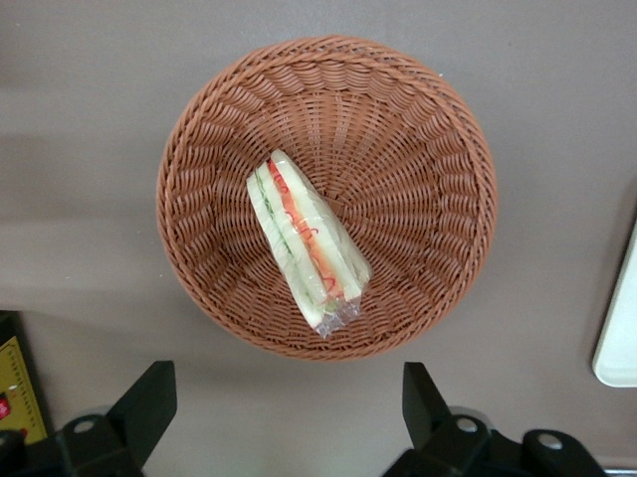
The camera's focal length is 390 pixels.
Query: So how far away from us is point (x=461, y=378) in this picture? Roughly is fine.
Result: 47 centimetres.
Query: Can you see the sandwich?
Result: Yes.
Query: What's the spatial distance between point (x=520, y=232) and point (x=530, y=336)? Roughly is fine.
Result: 13 centimetres.
